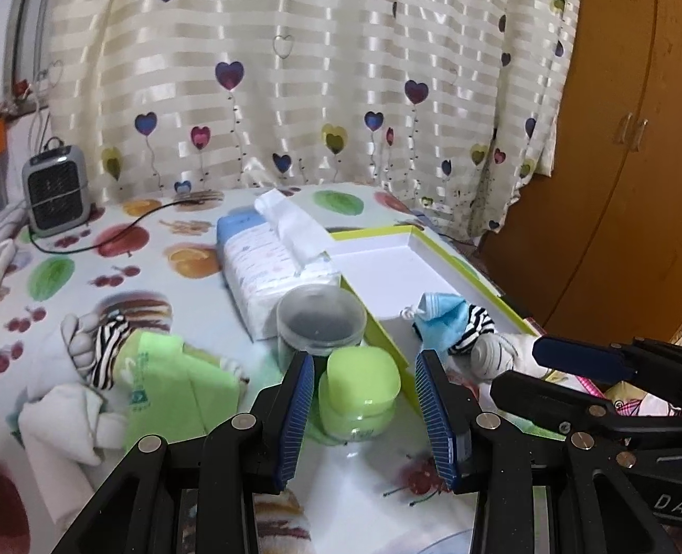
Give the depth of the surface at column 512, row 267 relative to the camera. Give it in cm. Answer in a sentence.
The camera's distance to the surface at column 512, row 267 comes out to 104.9 centimetres.

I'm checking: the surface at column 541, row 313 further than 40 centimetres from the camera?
Yes

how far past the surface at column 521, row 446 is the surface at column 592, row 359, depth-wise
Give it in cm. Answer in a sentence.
In this image, the surface at column 592, row 359 is behind the surface at column 521, row 446 by roughly 6.5 centimetres.

